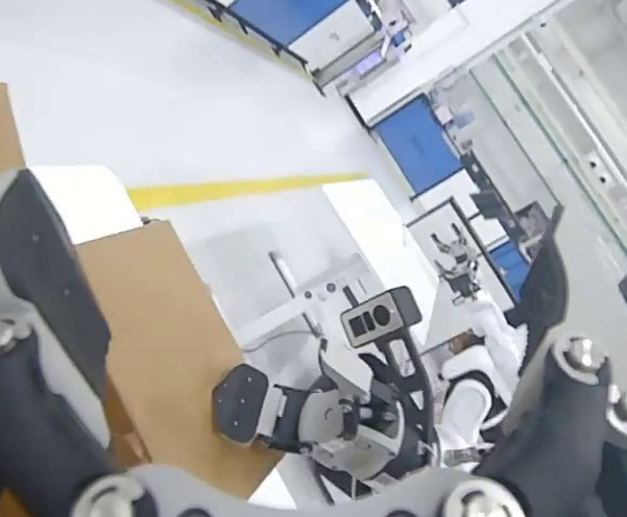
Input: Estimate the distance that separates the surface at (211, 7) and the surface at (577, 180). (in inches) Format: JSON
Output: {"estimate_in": 202.7}
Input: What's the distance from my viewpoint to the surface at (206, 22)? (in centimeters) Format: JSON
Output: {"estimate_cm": 352.4}
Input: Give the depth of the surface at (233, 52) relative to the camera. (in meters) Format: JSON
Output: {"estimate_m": 3.697}
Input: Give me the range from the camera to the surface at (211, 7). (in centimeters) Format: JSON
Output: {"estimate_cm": 359.1}
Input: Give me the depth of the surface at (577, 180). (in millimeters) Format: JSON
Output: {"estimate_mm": 6424}
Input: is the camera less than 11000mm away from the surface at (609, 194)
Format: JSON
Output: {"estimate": true}
